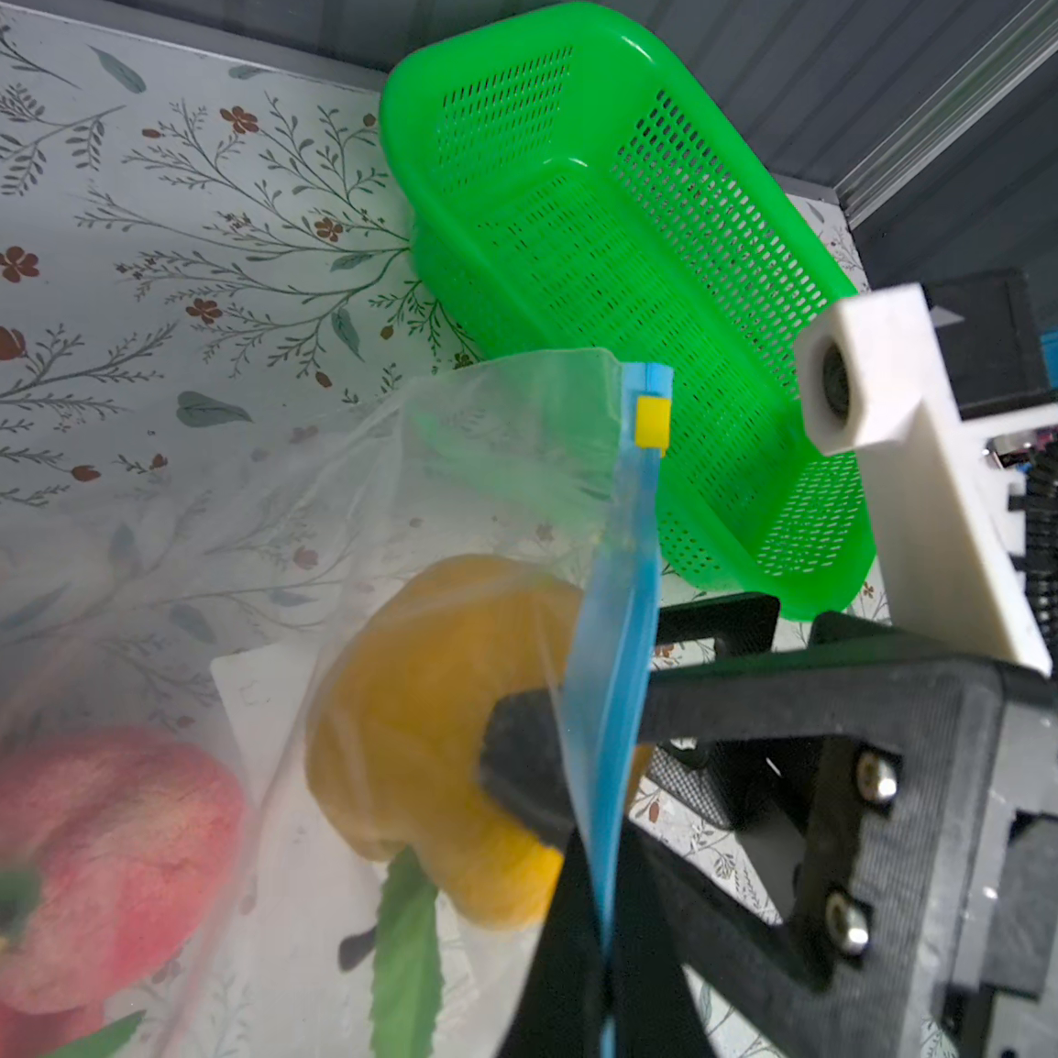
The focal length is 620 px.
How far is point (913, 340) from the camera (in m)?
0.12
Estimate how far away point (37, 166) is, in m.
0.30
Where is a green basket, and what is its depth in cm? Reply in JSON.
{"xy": [609, 226], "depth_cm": 49.1}
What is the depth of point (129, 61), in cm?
34.2
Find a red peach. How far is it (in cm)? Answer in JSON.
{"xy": [83, 845], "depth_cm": 20.7}
